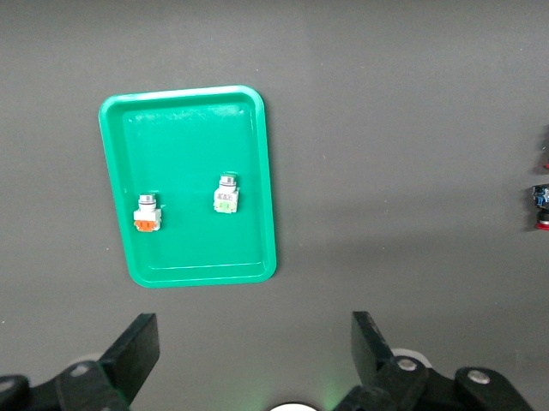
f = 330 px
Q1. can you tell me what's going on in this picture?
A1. a gripper is over a grey surface with a green tray holding two small, mostly white toy-like items, and there's another small dark and red item partly in view at the right edge.

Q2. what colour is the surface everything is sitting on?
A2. the surface is grey.

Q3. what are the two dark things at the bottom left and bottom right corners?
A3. they look like the black fingers of the robot's gripper.

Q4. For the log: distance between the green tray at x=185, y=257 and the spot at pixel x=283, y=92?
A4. Roughly 0.340 m.

